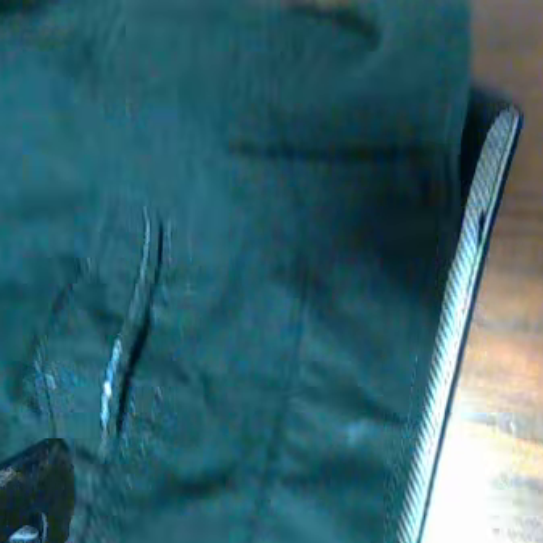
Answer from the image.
Input: What lateral correction lines the TCP up with the dark fabric at [140, 192]?
Output: Maybe 7.0 cm to the left.
Input: Is it an upward or downward move in the gripper's image to point at the dark fabric at [140, 192]?
Output: It's up.
Input: How far to go forward till I'm level with the dark fabric at [140, 192]?
Output: 11.9 cm more.
